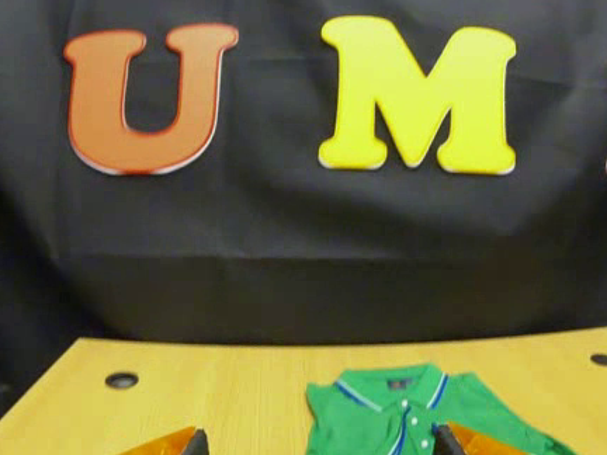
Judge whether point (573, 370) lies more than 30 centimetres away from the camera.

Yep

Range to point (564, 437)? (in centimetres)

Approximately 45.2 centimetres.

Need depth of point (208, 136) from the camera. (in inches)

Its depth is about 29.8 inches.

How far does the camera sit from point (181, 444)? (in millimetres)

Close to 126 millimetres.

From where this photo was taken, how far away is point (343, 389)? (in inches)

I'd say 22.8 inches.

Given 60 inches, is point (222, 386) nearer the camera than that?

Yep

